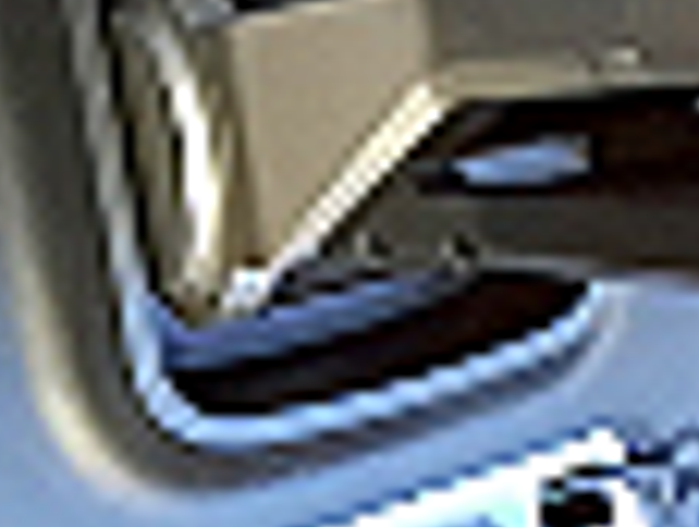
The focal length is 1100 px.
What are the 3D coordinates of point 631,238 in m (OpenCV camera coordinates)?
(0.058, -0.006, 0.241)

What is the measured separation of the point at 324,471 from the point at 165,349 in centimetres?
8.2

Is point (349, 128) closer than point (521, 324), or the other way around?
point (349, 128)

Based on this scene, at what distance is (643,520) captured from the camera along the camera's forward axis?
1.731 feet

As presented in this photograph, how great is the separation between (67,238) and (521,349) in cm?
19.5

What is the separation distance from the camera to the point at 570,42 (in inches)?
8.81

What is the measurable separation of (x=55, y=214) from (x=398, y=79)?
0.559 feet

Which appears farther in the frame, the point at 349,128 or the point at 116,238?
the point at 116,238

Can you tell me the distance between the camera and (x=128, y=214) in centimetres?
37.9

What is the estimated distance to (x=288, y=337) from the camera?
481mm

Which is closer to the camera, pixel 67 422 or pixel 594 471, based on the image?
pixel 67 422

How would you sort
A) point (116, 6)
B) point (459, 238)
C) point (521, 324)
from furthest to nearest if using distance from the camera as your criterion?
point (521, 324)
point (116, 6)
point (459, 238)

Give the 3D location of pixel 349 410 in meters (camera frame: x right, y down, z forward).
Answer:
(-0.001, 0.056, 0.428)

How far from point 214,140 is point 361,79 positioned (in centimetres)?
7.0

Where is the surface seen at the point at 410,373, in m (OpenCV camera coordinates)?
(0.023, 0.044, 0.449)

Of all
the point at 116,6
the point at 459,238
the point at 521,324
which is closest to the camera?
the point at 459,238

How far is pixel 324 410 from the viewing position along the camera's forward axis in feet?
1.39

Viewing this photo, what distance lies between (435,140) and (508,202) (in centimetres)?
3.6

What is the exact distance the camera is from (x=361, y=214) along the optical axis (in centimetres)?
30.5

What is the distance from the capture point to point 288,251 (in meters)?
0.32

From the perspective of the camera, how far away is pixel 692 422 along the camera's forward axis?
54.7 centimetres

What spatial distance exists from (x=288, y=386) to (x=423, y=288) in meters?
0.10

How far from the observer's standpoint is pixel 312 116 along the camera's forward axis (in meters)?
0.30
